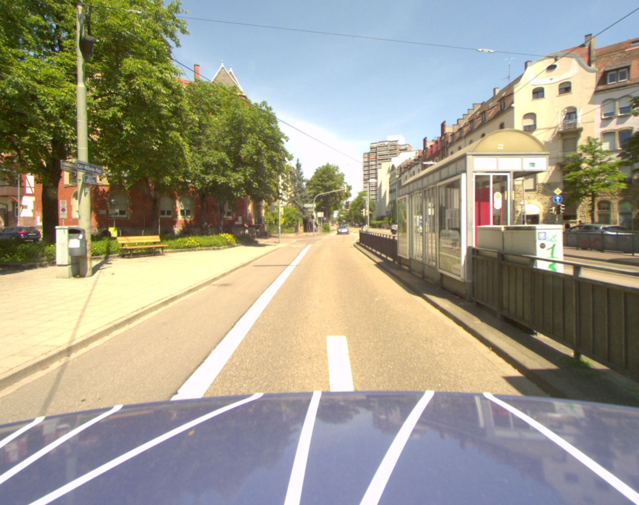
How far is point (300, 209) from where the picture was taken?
58195mm

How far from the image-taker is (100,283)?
28.4 ft

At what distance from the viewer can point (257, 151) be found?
23.4m

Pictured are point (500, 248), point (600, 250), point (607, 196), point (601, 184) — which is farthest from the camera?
point (607, 196)

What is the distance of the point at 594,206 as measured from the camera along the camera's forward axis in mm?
31660

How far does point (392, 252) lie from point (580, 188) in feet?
99.6

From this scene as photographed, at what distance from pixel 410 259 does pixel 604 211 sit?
3695 cm

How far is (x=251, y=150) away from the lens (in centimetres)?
1999

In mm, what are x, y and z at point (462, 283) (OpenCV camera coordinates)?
(2444, 506, 5734)

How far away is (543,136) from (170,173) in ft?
131

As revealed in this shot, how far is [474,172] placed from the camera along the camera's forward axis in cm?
548

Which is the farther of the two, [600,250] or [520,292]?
[600,250]

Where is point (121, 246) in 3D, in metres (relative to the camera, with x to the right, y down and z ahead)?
(-7.69, -0.27, 12.85)

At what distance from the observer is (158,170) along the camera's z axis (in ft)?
59.5

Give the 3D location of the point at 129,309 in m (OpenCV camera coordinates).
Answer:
(-3.66, 1.06, 6.48)

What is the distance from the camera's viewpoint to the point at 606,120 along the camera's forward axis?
33235 mm

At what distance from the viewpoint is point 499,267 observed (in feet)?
15.1

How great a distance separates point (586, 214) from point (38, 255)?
1769 inches

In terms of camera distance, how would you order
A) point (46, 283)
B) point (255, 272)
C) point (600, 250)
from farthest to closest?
1. point (600, 250)
2. point (255, 272)
3. point (46, 283)

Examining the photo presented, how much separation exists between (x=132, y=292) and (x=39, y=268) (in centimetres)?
479

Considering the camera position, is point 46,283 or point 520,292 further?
point 46,283

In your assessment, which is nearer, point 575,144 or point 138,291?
point 138,291

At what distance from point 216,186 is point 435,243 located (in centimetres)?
1755
